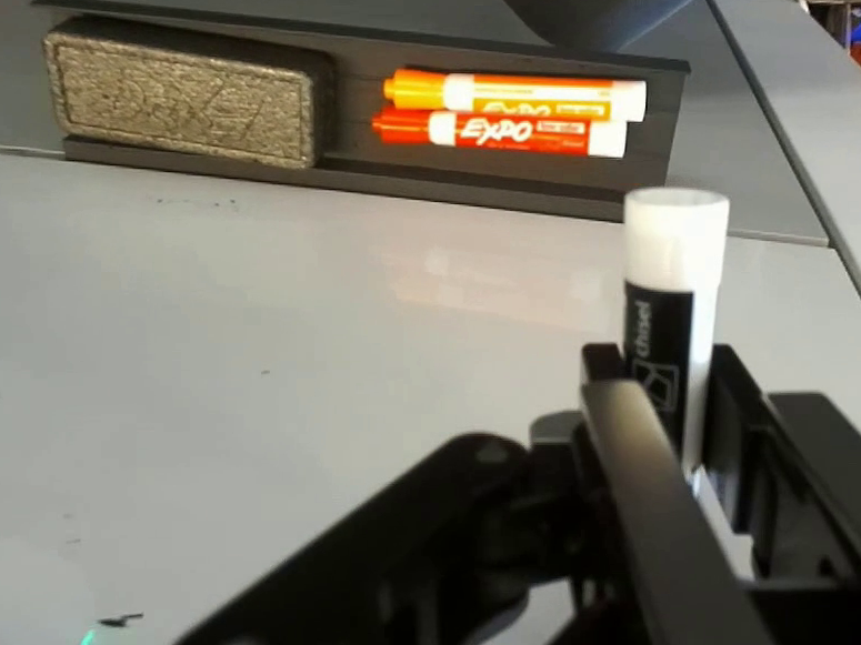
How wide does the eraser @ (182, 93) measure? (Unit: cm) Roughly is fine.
6 cm.

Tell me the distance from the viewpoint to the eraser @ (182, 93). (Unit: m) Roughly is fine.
0.38 m.

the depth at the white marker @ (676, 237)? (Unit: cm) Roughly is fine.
14 cm.

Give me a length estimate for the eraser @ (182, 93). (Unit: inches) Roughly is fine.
5 in.

